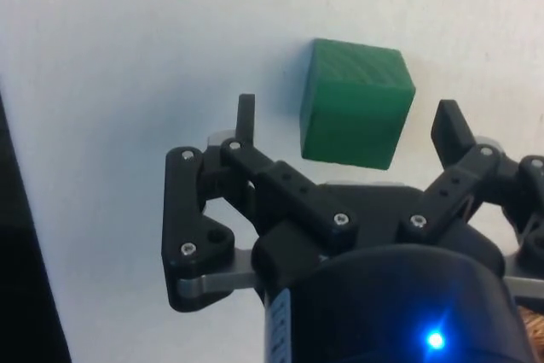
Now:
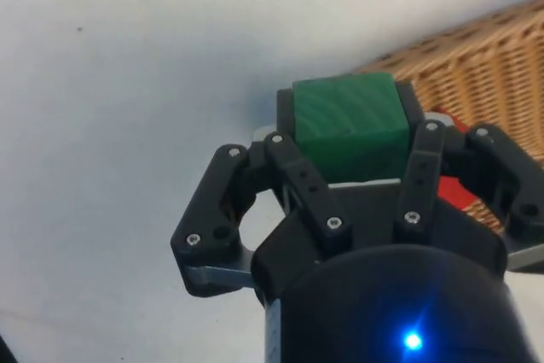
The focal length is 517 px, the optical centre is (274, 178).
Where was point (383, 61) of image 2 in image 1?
out of view
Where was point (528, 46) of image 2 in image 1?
out of view
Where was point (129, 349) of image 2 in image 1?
out of view
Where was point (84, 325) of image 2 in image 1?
out of view
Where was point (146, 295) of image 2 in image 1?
out of view
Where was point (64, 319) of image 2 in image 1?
out of view
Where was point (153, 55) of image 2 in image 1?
hidden
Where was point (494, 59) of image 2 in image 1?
out of view
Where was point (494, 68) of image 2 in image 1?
out of view
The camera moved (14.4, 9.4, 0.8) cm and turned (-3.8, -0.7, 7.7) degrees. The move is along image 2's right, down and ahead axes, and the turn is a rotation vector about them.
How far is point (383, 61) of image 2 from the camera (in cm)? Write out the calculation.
Same point in image 1: out of view, so can't triangulate
Depth by eye ~ 37.0 cm
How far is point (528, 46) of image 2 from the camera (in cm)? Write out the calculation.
Same point in image 1: out of view, so can't triangulate
Depth by eye ~ 36.6 cm
